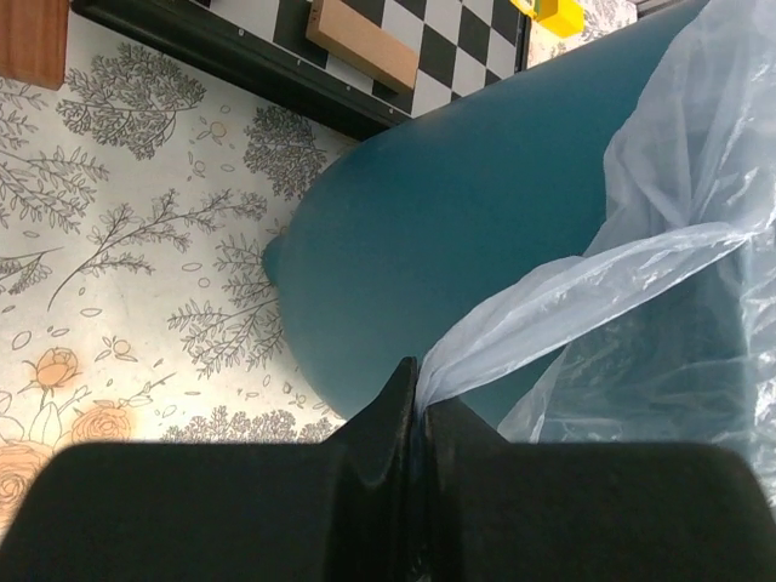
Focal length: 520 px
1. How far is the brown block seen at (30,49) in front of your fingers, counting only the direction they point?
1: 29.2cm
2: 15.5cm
2
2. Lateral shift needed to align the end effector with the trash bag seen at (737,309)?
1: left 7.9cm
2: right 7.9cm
2
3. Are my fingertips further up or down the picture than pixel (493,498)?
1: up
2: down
1
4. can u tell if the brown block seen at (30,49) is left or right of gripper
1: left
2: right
1
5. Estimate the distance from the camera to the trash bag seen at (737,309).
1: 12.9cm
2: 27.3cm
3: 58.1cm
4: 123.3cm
1
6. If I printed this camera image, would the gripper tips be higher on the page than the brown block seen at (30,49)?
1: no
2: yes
1
